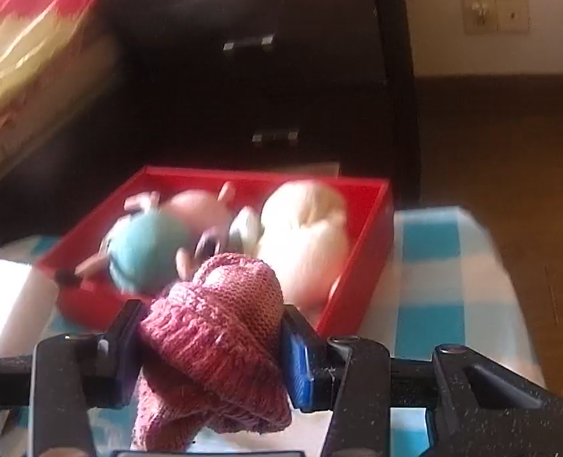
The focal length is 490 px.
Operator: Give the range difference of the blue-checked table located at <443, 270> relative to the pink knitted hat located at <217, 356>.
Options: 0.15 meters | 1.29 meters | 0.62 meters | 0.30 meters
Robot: 0.30 meters
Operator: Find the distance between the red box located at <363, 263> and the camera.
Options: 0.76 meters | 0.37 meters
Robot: 0.37 meters
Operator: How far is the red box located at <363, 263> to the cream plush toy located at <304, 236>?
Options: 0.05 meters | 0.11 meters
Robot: 0.05 meters
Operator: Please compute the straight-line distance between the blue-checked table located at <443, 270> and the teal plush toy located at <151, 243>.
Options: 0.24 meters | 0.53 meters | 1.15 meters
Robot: 0.24 meters
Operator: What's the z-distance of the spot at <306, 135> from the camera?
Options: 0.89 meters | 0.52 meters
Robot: 0.89 meters
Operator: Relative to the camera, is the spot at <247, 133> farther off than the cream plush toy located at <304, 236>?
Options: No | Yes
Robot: Yes
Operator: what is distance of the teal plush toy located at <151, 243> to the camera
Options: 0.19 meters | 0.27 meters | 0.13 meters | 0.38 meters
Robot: 0.38 meters
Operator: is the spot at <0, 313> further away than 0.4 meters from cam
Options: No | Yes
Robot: No
